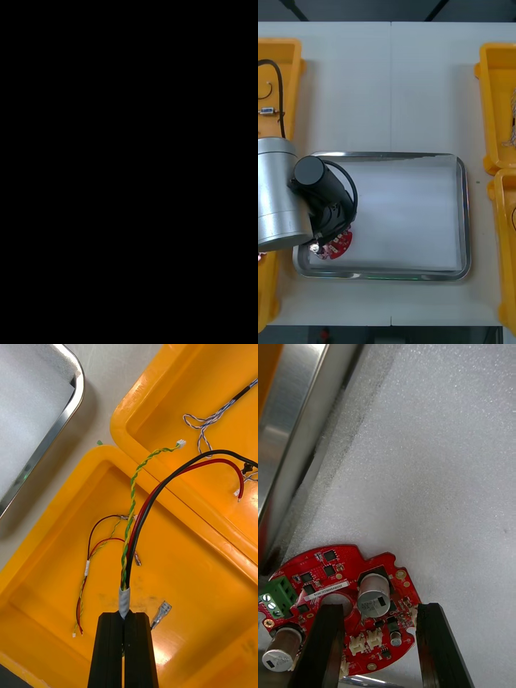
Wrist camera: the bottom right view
Range to the circuit board near (338, 570)? Report lengths in centimetres. Just the number. 11.4
The spot at pixel (356, 528) is how far from the camera? Report lengths in centimetres. Just the number. 10.9
The spot at pixel (502, 561) or the spot at pixel (412, 405): which one is farther away from the camera? spot at pixel (502, 561)
